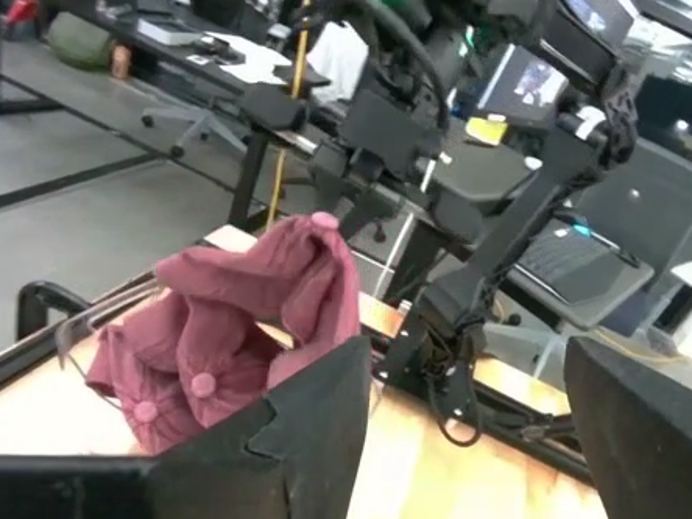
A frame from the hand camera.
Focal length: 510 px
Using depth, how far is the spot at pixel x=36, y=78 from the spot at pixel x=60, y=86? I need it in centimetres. 15.4 cm
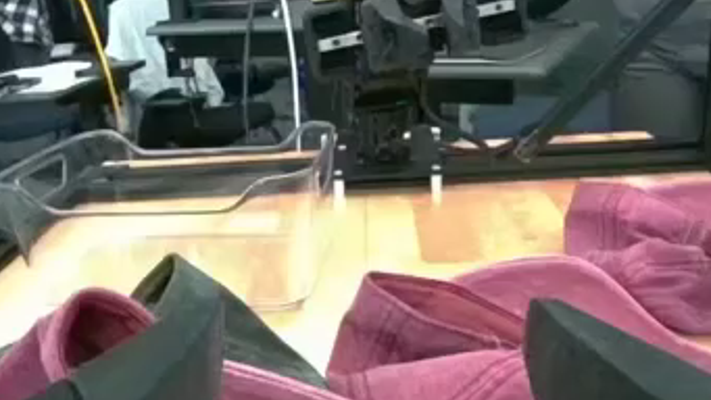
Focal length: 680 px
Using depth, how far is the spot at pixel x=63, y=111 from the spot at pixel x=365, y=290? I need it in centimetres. 220.0 cm
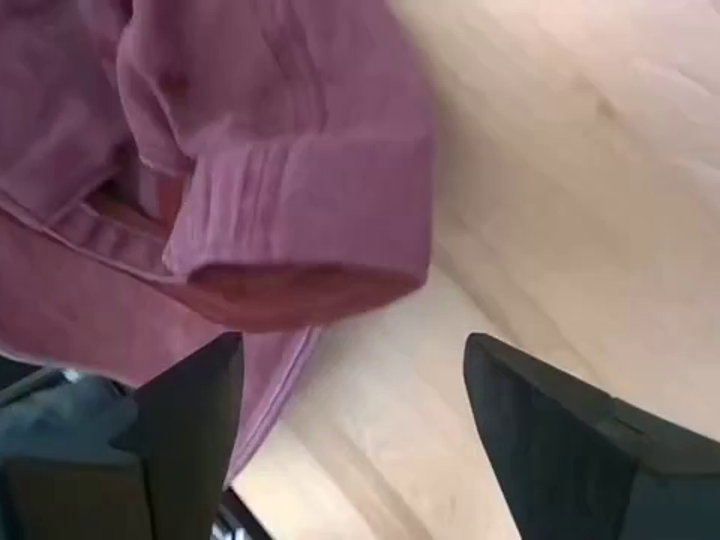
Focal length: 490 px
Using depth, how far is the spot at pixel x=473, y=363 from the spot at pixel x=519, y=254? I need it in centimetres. 5.7 cm
